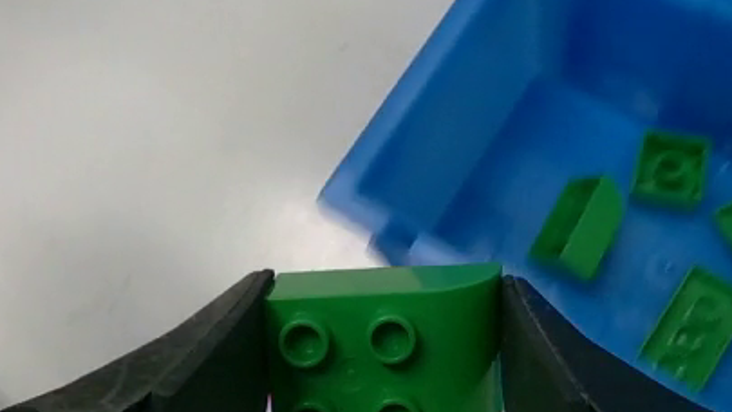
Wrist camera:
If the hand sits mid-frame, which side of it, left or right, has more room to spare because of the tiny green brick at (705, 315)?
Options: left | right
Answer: left
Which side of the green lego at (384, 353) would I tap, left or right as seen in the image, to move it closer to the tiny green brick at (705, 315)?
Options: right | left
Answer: left
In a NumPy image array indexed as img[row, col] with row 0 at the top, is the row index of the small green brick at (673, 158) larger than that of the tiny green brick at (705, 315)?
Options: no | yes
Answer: no
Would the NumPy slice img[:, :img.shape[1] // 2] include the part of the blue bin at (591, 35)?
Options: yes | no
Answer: no
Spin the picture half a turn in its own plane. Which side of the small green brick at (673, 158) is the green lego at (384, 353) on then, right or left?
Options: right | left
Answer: right
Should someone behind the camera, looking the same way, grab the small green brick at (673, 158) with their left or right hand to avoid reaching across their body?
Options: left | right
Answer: right
